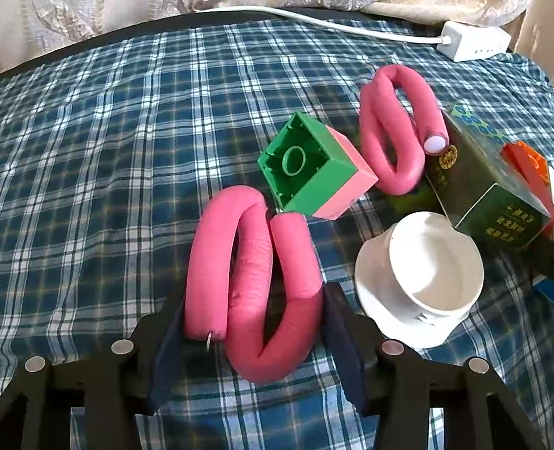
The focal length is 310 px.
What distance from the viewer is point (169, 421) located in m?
0.097

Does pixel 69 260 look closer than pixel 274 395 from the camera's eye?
No

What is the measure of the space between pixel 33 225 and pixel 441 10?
45.0cm

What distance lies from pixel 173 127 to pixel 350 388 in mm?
177

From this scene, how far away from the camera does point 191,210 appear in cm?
15.1

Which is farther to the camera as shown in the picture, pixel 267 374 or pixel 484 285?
pixel 484 285

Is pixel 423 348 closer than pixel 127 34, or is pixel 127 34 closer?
pixel 423 348

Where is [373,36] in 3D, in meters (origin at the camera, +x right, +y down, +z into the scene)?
(0.108, -0.201, 0.275)

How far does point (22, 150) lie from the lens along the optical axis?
0.169 meters

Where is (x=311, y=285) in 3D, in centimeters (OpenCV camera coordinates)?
(1.3, 2.2, 11.2)

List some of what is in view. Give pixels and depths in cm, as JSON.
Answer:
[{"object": "white round plastic cap", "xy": [419, 269], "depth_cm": 13.0}]

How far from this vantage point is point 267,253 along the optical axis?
0.119 m

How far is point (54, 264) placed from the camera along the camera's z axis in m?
0.127

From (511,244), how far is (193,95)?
9.03 inches

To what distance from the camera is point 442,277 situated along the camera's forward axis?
126mm

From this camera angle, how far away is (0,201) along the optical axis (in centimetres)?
14.4

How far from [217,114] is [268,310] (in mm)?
134

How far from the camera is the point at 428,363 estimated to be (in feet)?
0.240
